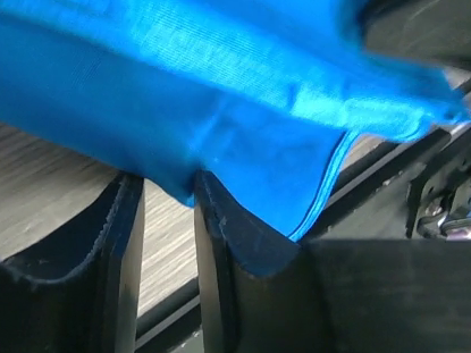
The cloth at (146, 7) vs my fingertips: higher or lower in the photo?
higher
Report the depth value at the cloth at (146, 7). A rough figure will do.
4 in
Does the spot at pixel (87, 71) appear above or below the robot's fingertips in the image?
above
